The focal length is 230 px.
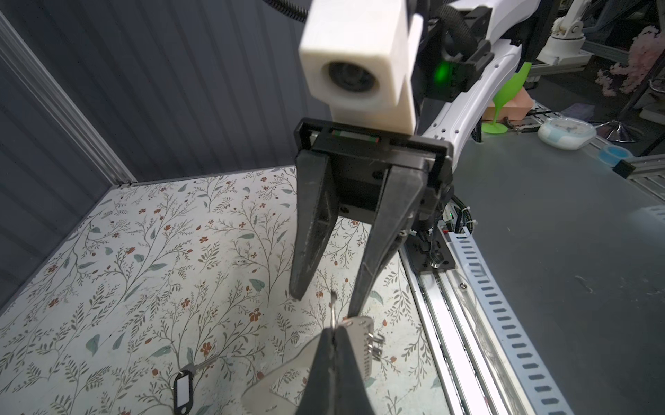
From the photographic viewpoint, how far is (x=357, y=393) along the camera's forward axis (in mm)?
63

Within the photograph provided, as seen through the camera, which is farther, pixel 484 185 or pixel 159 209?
pixel 159 209

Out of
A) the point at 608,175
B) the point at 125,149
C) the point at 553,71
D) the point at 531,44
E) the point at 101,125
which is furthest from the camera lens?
the point at 553,71

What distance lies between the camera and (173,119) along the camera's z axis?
60.3 centimetres

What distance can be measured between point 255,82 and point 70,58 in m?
0.387

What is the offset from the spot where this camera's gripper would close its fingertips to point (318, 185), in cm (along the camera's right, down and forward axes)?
(-0.8, -6.3, 4.3)

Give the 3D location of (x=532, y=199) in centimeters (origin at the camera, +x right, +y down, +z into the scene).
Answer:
(40.8, -1.6, 47.6)

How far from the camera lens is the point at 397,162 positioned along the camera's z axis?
0.430ft

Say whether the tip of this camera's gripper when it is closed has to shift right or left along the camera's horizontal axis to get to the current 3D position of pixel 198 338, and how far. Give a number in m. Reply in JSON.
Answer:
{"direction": "left", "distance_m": 0.200}

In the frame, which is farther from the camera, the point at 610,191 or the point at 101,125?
the point at 101,125

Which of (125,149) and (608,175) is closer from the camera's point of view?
(608,175)

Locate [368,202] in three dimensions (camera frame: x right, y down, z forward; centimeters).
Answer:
(2.7, -0.4, 17.5)

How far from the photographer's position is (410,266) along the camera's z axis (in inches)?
15.78

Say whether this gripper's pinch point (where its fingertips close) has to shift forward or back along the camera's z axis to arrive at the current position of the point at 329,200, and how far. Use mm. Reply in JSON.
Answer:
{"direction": "forward", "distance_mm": 65}

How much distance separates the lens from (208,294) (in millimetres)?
400

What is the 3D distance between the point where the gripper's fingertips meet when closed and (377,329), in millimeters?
277

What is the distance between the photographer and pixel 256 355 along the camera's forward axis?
0.328 m

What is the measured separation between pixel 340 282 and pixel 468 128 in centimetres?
29.6

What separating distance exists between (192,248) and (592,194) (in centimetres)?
81.3

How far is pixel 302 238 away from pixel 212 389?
0.304m

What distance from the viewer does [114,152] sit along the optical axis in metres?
0.653

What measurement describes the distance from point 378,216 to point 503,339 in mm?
324

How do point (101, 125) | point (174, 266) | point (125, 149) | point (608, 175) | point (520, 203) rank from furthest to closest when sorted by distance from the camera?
1. point (125, 149)
2. point (101, 125)
3. point (608, 175)
4. point (520, 203)
5. point (174, 266)

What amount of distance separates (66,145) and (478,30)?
86.0cm

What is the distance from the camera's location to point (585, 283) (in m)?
0.354

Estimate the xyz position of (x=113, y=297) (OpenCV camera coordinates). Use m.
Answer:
(-0.387, 0.148, 0.410)

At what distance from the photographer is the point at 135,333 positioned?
1.191 feet
